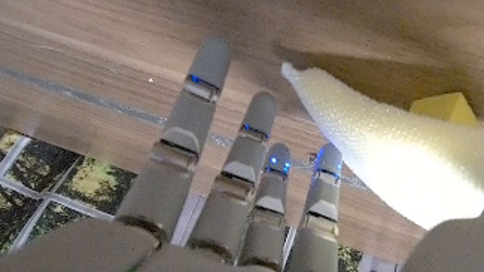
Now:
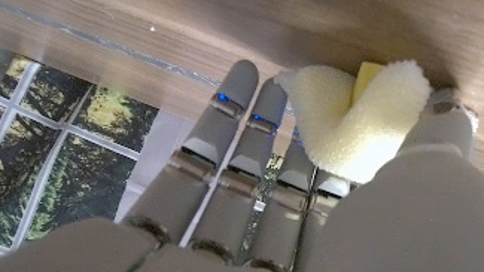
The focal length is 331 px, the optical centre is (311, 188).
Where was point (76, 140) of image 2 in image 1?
[58, 208]
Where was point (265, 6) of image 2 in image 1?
[250, 45]
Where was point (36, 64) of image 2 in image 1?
[26, 138]
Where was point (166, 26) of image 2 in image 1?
[164, 76]
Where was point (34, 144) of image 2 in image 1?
[13, 215]
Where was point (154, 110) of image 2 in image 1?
[139, 178]
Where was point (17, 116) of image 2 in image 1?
out of view
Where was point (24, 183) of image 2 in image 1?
out of view
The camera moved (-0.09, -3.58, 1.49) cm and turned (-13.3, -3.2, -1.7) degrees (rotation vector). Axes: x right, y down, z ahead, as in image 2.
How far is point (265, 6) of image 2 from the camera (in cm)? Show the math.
Match in image 1: (250, 45)
Lens distortion: small, but non-square pixels can throw off triangulation
Estimated depth ≈ 13.0 cm
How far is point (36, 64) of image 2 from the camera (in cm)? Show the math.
Match in image 1: (26, 138)
Lens distortion: small, but non-square pixels can throw off triangulation
Estimated depth ≈ 53.8 cm
